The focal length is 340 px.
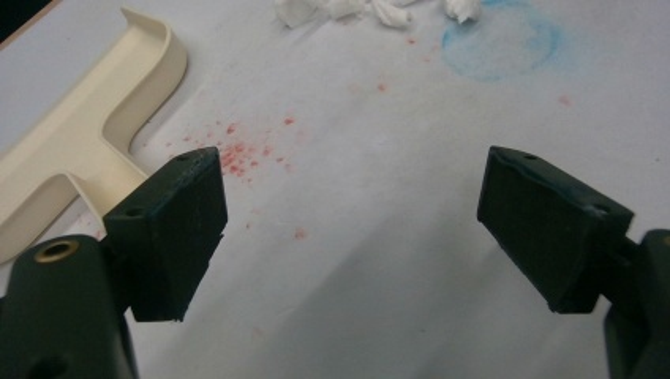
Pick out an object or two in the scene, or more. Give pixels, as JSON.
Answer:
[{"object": "faint blue ring stain", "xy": [498, 40]}]

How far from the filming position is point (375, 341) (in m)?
0.109

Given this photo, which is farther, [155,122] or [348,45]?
[155,122]

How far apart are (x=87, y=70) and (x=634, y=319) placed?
0.314 meters

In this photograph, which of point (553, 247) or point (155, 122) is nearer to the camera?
point (553, 247)

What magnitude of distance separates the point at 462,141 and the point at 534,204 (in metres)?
0.058

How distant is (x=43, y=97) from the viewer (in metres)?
0.255

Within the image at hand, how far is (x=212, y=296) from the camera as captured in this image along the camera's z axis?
13.4 cm

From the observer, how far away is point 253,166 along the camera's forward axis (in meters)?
0.158

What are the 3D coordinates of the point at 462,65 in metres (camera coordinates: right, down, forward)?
(0.054, -0.053, 0.147)

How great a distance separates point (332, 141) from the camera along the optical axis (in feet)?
0.492

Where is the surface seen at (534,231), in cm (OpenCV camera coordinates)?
(4.6, 0.9, 7.8)

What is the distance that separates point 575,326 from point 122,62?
0.286 m

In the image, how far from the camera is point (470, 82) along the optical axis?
14.1cm

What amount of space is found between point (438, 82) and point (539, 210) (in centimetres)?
8.6

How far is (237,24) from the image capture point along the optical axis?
216 millimetres

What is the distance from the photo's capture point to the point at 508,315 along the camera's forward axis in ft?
0.331

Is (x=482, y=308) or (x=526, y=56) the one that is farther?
(x=526, y=56)
